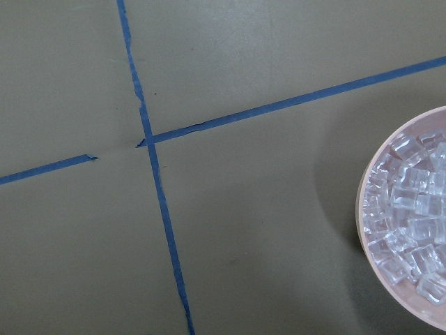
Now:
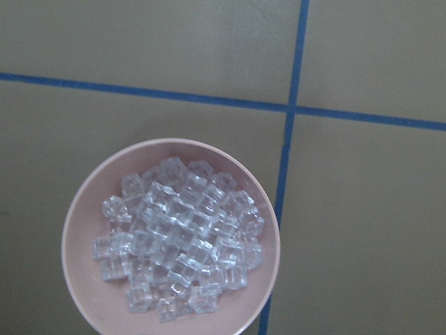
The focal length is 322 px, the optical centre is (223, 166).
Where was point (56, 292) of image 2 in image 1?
[317, 321]
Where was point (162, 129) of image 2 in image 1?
[354, 121]
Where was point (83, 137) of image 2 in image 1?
[280, 159]
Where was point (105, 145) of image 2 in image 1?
[305, 158]
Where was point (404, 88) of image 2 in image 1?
out of view
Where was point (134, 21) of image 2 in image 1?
[282, 32]
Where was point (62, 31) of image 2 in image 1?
[217, 70]
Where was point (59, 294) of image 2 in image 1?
[322, 321]
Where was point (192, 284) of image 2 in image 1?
out of view
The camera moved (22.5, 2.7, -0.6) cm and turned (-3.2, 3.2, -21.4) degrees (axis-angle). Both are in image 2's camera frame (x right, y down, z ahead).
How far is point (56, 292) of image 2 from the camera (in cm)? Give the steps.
Same point in image 1: (317, 321)
Lens distortion: small
Without the rotation = (317, 321) rotated by (3.2, -3.2, 21.4) degrees = (239, 318)
Disparity in x = 239 − 56 = 183 px
Pixels from centre = 239 − 223 = 16 px
Depth = (focal length × move right − pixels from centre × move ahead) ÷ disparity = (322 × 22.5 − 16 × (-0.6)) ÷ 183 = (7245 − (-9.6)) ÷ 183 = 7254.6 ÷ 183 = 39.6 cm
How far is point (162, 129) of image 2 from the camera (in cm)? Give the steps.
Same point in image 1: (354, 121)
Lens distortion: small
Without the rotation = (354, 121) rotated by (3.2, -3.2, 21.4) degrees = (345, 151)
Disparity in x = 345 − 162 = 183 px
Pixels from centre = 345 − 223 = 122 px
Depth = (focal length × move right − pixels from centre × move ahead) ÷ disparity = (322 × 22.5 − 122 × (-0.6)) ÷ 183 = (7245 − (-73.2)) ÷ 183 = 7318.2 ÷ 183 = 40.0 cm
